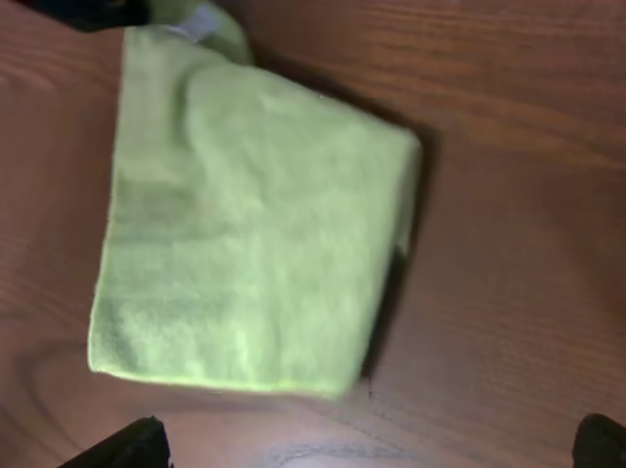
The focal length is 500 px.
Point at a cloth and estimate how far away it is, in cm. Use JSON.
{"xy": [265, 176], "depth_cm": 29.7}
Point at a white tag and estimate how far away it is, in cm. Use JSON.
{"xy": [201, 25], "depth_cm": 34.8}
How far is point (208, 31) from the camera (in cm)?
34.6
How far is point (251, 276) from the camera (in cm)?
29.8
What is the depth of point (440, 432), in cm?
26.8
